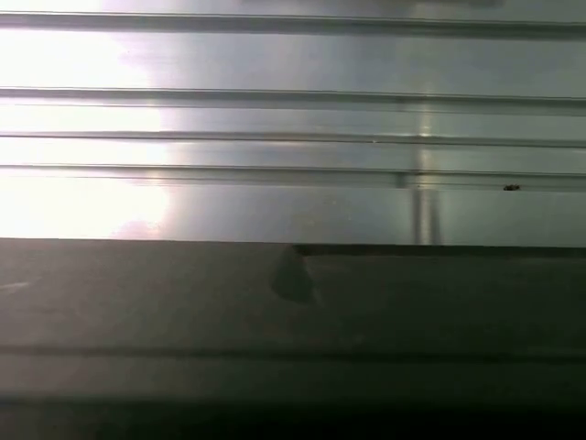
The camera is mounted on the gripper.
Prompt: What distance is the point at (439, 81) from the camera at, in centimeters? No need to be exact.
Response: Approx. 19 cm.

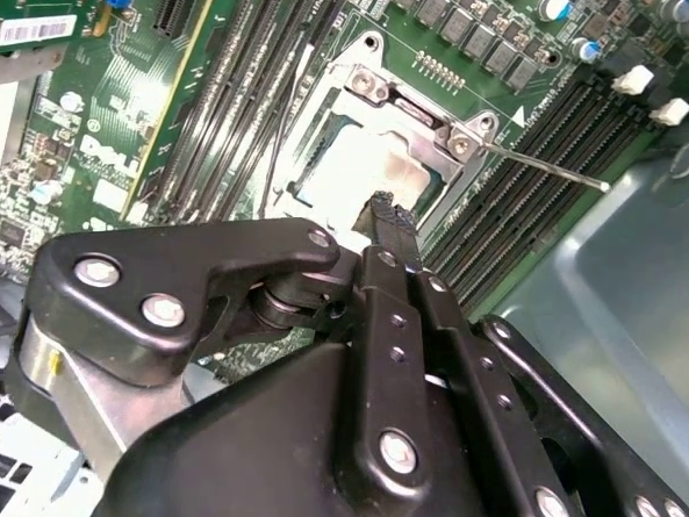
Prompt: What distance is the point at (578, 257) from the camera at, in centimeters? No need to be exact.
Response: Approx. 20 cm.

